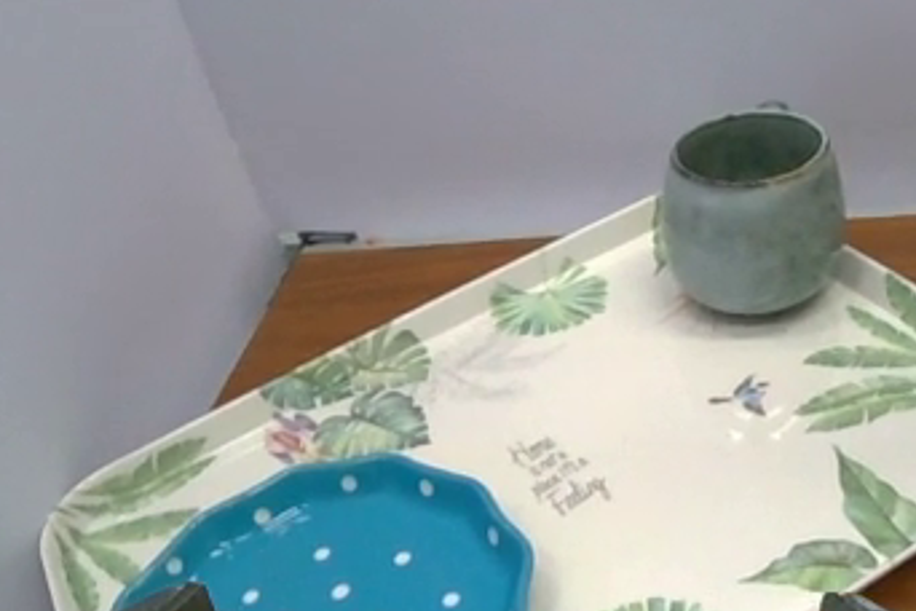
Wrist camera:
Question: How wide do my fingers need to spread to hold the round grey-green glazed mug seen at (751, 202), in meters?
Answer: 0.093 m.

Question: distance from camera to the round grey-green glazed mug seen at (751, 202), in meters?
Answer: 0.506 m.

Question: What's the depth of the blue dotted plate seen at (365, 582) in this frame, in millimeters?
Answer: 464 mm.

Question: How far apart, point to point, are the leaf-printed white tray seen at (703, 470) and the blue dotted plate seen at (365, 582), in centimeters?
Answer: 16.3 cm.

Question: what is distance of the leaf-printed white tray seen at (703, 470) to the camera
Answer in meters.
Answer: 0.491 m.

